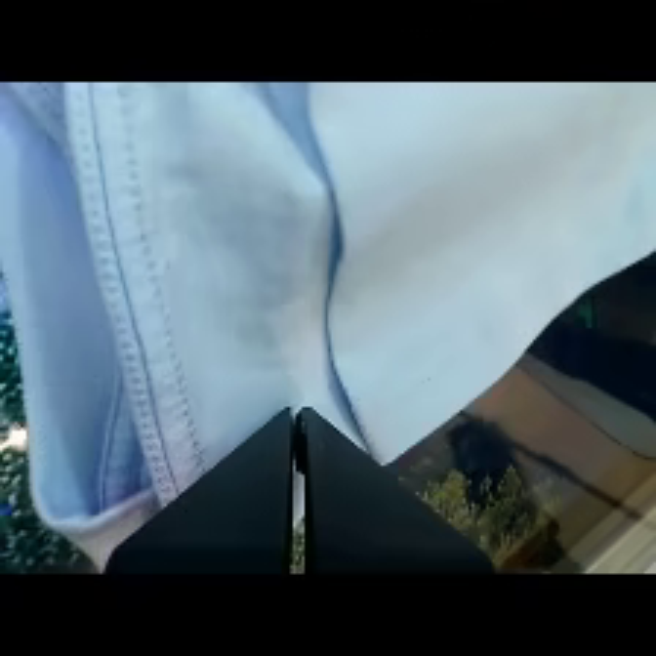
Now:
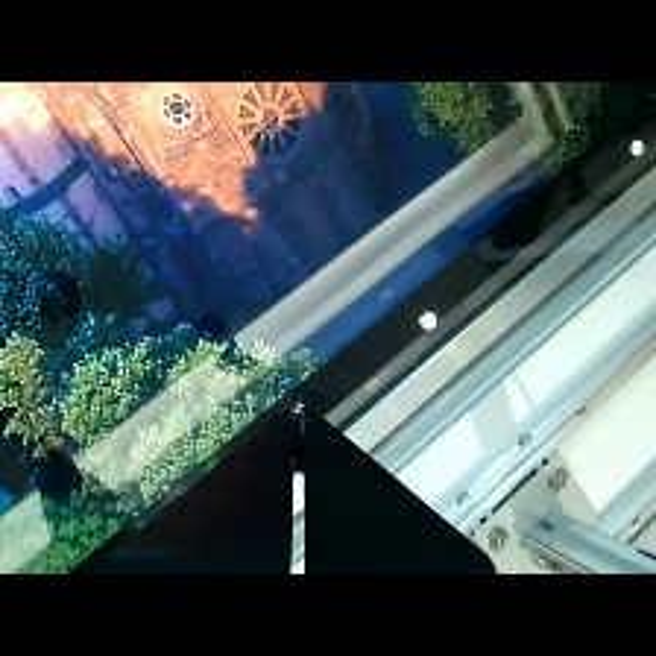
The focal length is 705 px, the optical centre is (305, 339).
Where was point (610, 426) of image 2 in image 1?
out of view
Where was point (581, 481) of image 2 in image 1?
out of view
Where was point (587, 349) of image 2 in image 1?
out of view
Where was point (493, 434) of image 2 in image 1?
out of view
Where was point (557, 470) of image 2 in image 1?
out of view
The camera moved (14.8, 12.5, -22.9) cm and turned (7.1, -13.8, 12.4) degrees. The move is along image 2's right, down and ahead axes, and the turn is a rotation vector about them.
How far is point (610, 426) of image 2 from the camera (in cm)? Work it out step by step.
Match in image 1: out of view, so can't triangulate
Estimated depth ≈ 58.8 cm
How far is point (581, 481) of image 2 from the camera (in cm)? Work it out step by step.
Match in image 1: out of view, so can't triangulate
Estimated depth ≈ 58.3 cm
